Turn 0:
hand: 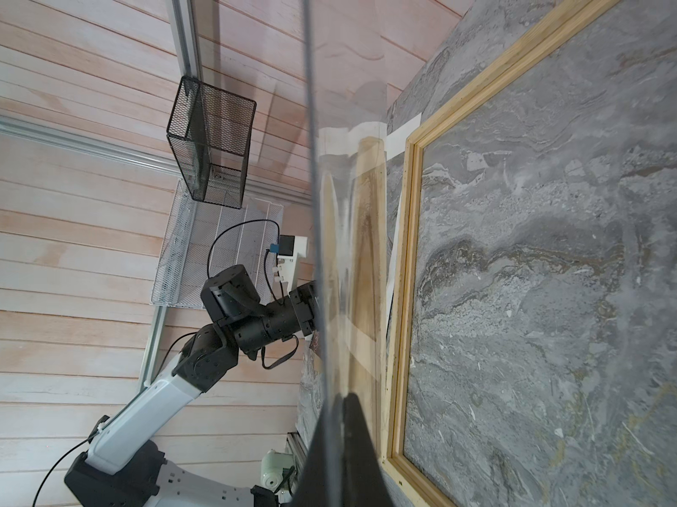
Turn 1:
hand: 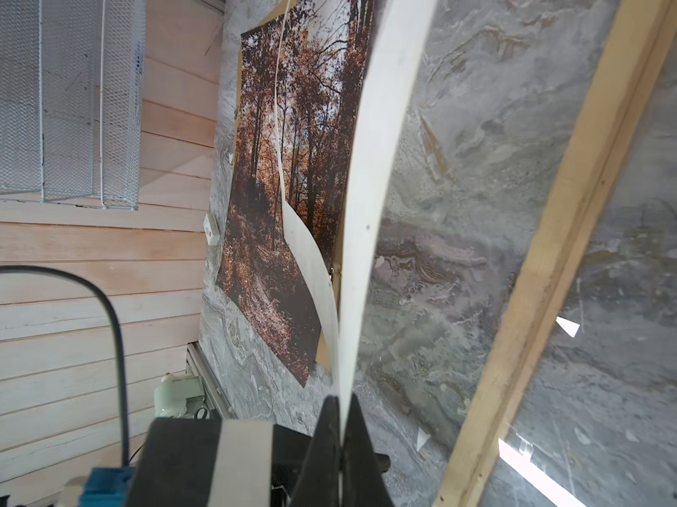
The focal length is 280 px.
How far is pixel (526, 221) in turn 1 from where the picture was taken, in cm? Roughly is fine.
Depth: 16 cm.

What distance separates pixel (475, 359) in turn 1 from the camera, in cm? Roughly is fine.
It's 19 cm away.

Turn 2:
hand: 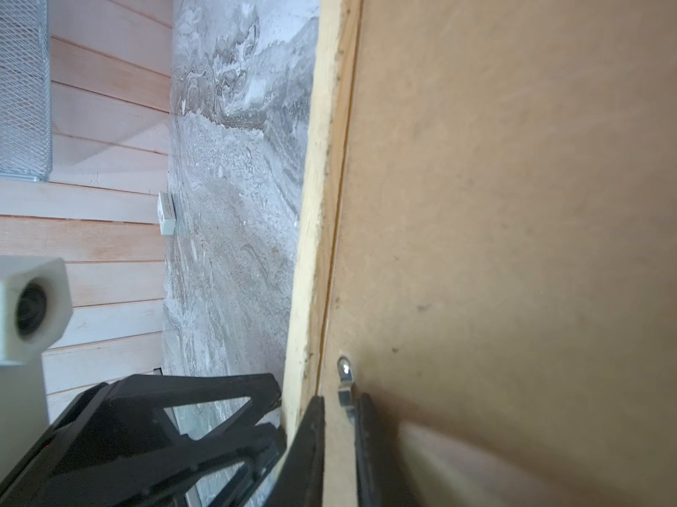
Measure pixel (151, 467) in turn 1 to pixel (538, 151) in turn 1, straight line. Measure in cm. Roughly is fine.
It comes to 22 cm.

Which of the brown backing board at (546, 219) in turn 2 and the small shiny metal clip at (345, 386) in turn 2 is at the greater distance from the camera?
My answer is the small shiny metal clip.

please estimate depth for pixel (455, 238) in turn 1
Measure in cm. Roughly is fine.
It's about 20 cm away.

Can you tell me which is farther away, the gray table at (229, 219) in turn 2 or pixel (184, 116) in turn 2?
Farther: pixel (184, 116) in turn 2

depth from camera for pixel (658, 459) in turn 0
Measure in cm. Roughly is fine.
16 cm.

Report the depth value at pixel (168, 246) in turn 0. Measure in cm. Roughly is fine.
It's roughly 76 cm from the lens.

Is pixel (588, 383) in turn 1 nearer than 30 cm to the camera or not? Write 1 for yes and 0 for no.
1

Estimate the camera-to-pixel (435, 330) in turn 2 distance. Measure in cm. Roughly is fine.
8 cm or so.

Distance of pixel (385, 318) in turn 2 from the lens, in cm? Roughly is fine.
Roughly 9 cm.

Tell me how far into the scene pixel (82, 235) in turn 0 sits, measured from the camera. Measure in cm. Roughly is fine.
Roughly 81 cm from the viewpoint.

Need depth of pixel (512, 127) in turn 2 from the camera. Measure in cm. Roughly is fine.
It's roughly 6 cm from the lens.

